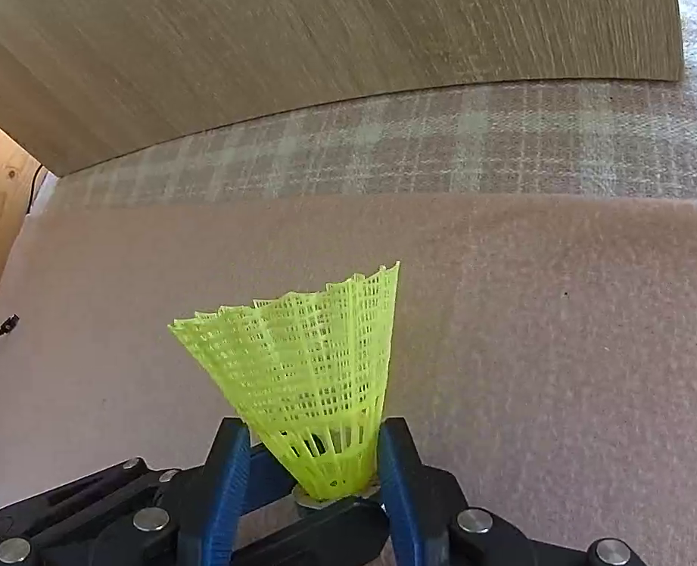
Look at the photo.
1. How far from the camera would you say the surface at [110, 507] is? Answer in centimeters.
10.8
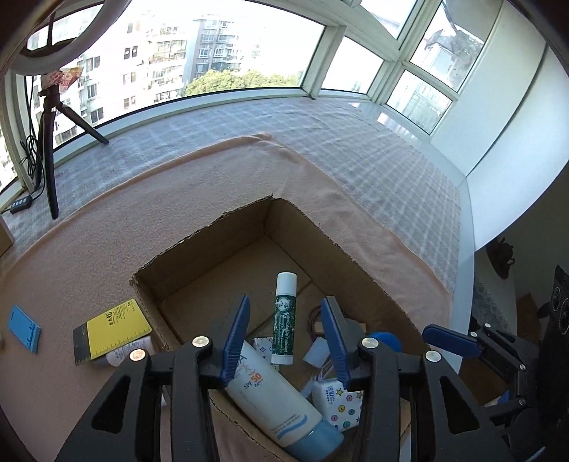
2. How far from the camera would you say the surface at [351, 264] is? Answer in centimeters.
20.7
